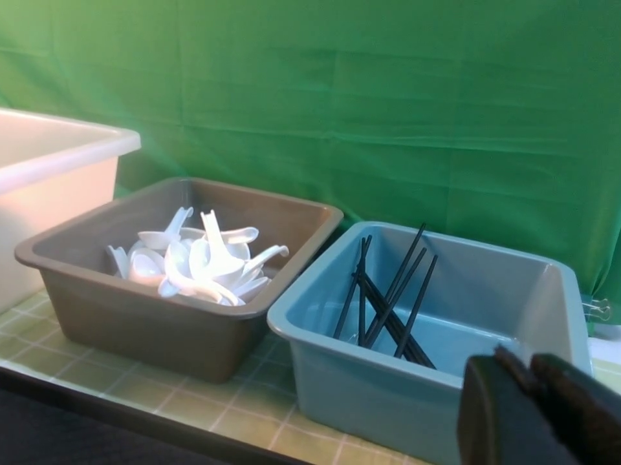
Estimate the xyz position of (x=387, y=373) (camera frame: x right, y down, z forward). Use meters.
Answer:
(0.050, 0.093, 0.386)

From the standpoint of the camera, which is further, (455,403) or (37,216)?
(37,216)

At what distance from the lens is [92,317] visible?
0.480m

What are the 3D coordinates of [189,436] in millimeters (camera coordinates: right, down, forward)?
(-83, 140, 399)

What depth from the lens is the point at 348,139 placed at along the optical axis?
666 mm

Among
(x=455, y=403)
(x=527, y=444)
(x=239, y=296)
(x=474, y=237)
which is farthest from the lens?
(x=474, y=237)

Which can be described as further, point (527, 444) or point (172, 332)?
point (172, 332)

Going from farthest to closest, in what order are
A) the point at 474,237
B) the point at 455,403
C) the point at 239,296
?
the point at 474,237 > the point at 239,296 > the point at 455,403

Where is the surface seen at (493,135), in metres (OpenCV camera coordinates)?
(0.190, -0.100, 0.616)

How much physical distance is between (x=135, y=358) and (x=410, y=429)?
0.785 feet

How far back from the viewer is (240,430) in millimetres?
429

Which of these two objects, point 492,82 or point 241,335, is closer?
point 241,335

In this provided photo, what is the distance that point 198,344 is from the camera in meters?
0.453

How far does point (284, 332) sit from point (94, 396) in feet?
0.492

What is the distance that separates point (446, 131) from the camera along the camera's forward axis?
24.80 inches

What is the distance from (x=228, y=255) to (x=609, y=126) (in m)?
0.390

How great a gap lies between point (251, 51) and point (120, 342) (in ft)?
1.175

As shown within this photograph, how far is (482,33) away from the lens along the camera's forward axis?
586 millimetres

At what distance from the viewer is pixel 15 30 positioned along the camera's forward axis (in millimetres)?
746

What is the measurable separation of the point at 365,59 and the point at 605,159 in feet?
0.859

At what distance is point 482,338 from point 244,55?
0.404 metres

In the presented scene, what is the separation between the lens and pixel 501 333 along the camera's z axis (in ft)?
2.032

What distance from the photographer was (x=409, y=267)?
627 millimetres
